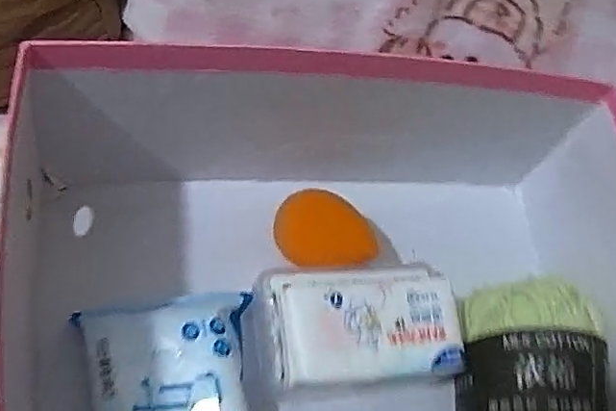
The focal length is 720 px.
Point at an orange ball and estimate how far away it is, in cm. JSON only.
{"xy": [320, 233], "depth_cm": 34.4}
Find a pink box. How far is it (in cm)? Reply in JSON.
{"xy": [150, 172], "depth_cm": 35.9}
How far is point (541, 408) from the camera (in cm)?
29.6
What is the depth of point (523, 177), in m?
0.422
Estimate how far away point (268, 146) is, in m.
0.354
